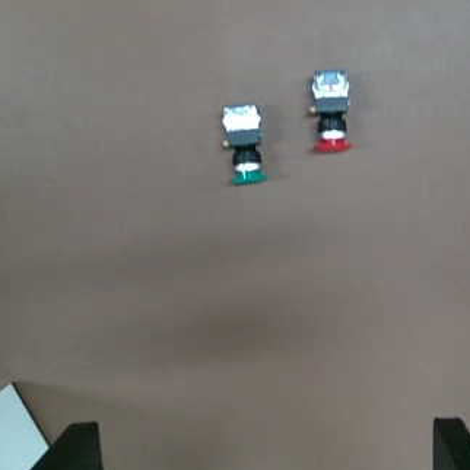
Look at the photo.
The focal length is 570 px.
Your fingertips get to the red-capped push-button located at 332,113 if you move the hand 2in right, 5in up and 17in forward.
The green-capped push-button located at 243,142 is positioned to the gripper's left.
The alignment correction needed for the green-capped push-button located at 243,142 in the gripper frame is 2in left and 4in up.
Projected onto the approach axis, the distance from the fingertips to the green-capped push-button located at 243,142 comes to 17in.
